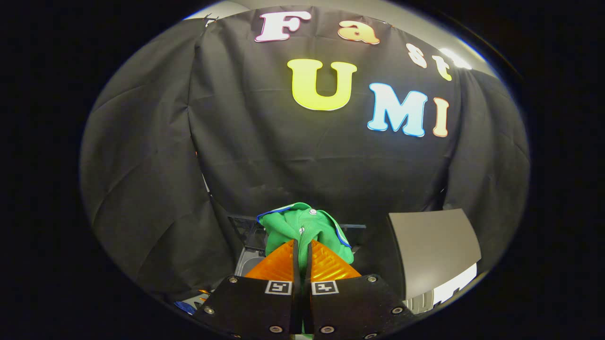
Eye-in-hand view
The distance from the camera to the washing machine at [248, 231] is 405 millimeters.
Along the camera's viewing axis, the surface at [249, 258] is 449 millimeters out.
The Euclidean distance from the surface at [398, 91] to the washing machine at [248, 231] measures 972 millimeters.
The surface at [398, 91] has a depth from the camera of 584 millimeters.
